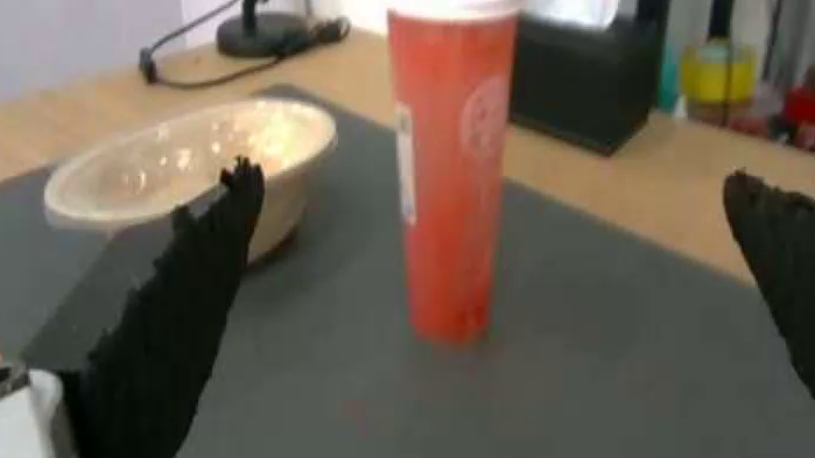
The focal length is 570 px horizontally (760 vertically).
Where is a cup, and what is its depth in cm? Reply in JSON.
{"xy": [451, 23], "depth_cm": 29.9}
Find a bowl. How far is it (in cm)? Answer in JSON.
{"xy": [141, 175], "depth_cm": 45.0}
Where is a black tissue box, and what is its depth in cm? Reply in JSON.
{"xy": [584, 84], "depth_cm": 61.7}
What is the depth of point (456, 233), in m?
0.35
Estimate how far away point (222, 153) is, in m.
0.50
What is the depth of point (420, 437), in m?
0.32
